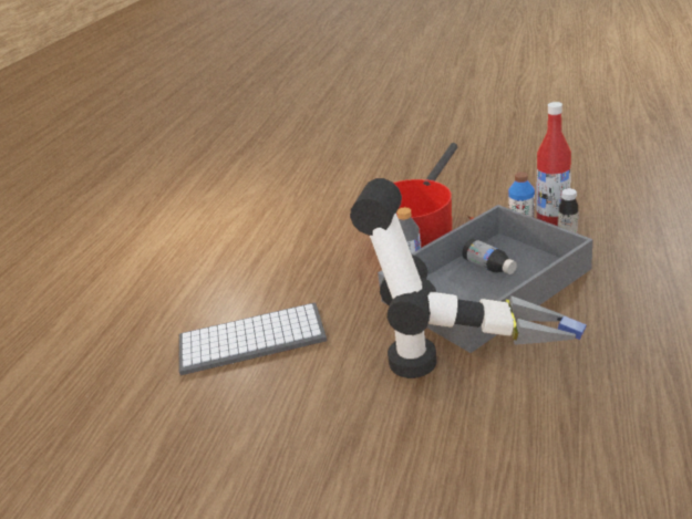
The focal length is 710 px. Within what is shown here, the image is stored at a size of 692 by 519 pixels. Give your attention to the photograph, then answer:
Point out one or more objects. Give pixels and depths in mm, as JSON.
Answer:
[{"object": "bottle", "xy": [568, 211], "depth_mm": 1604}, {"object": "keyboard", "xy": [250, 338], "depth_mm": 1467}]

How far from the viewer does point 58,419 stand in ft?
4.448

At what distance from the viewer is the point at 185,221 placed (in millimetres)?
2002

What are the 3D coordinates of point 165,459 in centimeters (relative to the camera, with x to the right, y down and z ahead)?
(-31.2, 34.7, 122.9)

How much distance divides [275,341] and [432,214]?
18.29 inches

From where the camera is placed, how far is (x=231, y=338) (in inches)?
58.21

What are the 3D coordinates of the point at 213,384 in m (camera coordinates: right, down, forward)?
(-0.259, 0.244, 1.383)

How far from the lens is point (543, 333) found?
1161mm

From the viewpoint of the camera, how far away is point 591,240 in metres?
1.502

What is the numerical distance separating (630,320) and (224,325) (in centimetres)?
82.3

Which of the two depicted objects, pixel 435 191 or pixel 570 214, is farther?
pixel 435 191

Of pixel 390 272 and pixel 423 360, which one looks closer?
pixel 390 272

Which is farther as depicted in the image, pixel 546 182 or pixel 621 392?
pixel 546 182

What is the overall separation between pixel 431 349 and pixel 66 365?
769 mm

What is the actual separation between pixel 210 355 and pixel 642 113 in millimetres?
1570

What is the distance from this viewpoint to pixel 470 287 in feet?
5.056

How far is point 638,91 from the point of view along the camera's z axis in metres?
2.378

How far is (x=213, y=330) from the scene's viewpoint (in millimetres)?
1508
